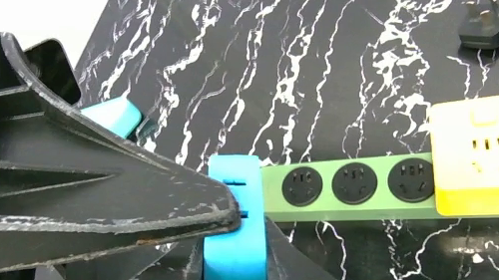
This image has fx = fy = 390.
(1) Always grabbing the leftmost remaining item in view, which of the green power strip or the yellow plug gets picked second?
Solution: The yellow plug
(2) If you crop this photo a little at a time from the top edge, which of the yellow plug or the green power strip gets cut off first?
Solution: The yellow plug
(3) If a vertical crop line were drawn between the green power strip and the yellow plug, which side, right or left, should you keep to retain the yellow plug?
Solution: Right
